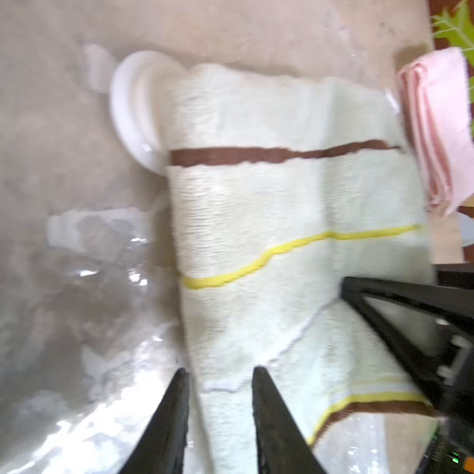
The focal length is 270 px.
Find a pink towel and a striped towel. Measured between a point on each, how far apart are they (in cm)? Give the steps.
Pink towel: pixel (433, 79), depth ≈ 32.5 cm
Striped towel: pixel (299, 204), depth ≈ 15.3 cm
Offset across the image ≈ 26.7 cm
Depth offset = 32.5 - 15.3 = 17.2 cm
Distance = √(offset across the image² + depth offset²) = √(26.7² + 17.2²) = 31.8 cm
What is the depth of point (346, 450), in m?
0.220
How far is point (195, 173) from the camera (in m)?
0.112
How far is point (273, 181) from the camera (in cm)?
13.8
